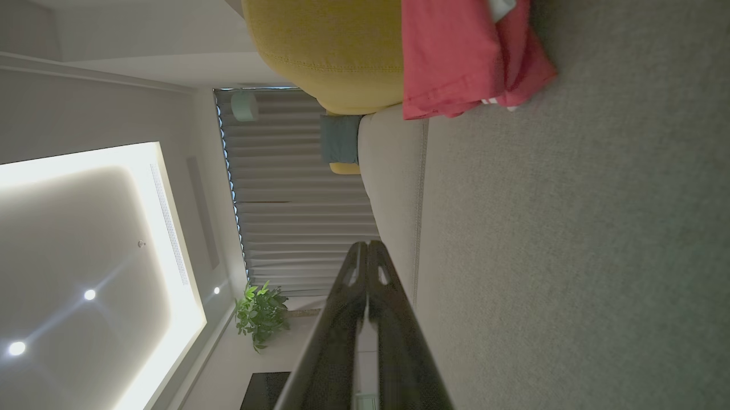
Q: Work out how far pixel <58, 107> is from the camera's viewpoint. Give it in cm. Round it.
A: about 177 cm
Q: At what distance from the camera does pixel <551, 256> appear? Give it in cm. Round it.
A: about 15 cm
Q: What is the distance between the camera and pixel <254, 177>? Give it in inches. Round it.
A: about 148 in
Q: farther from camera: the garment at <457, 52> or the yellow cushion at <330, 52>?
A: the yellow cushion
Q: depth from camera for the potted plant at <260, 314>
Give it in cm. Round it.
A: about 340 cm
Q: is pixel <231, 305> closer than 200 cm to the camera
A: nope
